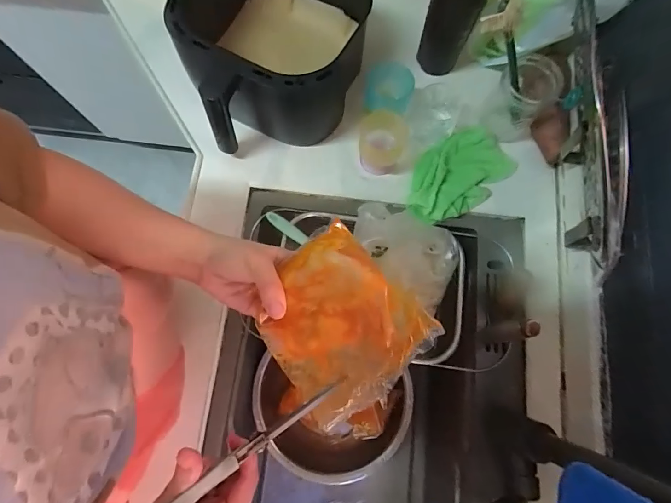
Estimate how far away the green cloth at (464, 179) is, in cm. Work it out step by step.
Edges: (411, 212), (495, 138)
True size ≈ 18.0 cm
Size in the image = √((495 - 411)² + (212 - 138)²) = 112 px
Focal length ≈ 370 px
Depth = focal length × true size / size in the image = 370 × 18.0 / 112 = 59.5 cm
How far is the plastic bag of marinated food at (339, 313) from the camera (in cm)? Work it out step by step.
Edges: (277, 267), (393, 386)
True size ≈ 15.0 cm
Size in the image = √((393 - 277)² + (386 - 267)²) = 166 px
Depth = focal length × true size / size in the image = 370 × 15.0 / 166 = 33.4 cm
